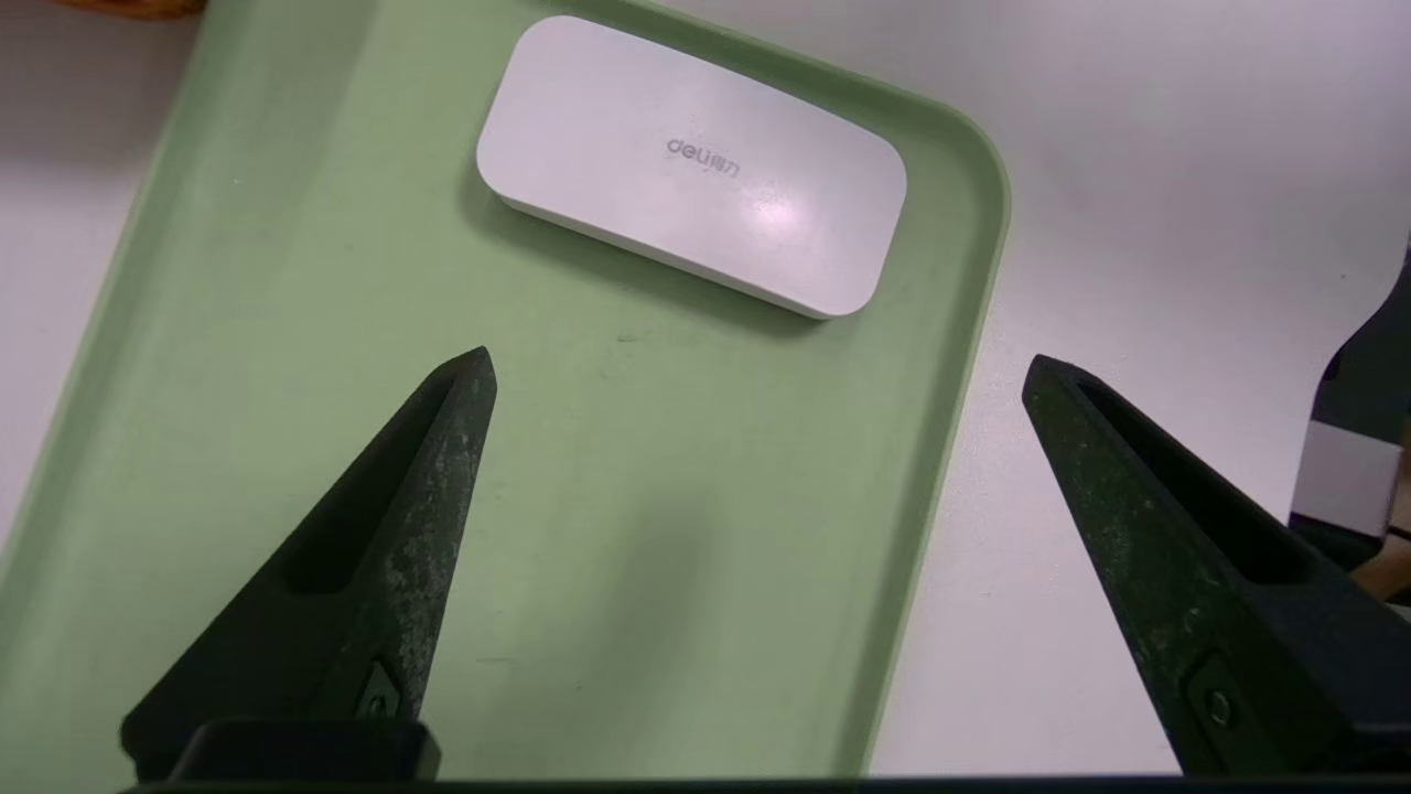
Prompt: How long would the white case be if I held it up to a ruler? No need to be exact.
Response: 13 cm

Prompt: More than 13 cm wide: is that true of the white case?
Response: no

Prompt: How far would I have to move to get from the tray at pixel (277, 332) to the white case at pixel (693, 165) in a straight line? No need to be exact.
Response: 15 cm

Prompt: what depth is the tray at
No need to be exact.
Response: 23 cm

